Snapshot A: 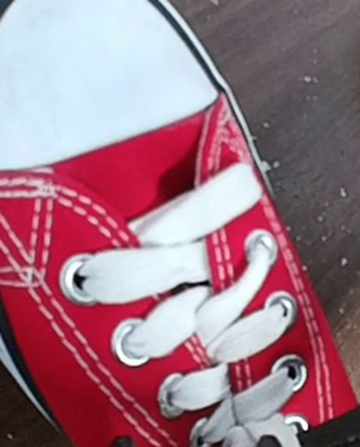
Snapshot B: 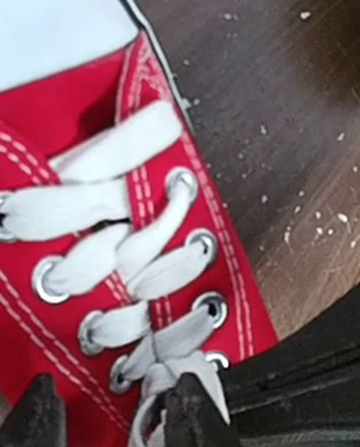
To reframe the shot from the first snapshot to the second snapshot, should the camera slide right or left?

Right.

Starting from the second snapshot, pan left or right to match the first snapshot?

Left.

